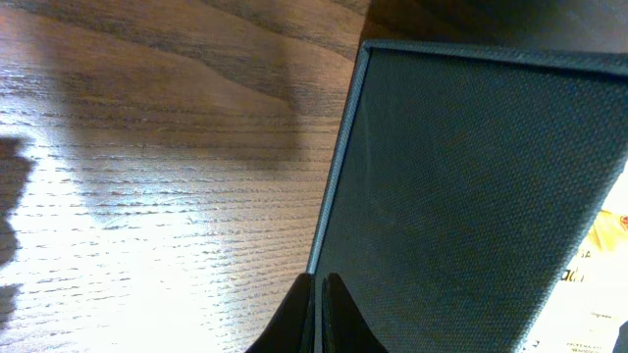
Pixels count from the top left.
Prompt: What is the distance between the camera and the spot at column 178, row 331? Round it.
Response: about 13 cm

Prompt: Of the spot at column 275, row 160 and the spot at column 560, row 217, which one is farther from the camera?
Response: the spot at column 275, row 160

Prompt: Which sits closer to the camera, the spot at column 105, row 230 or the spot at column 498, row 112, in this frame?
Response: the spot at column 498, row 112

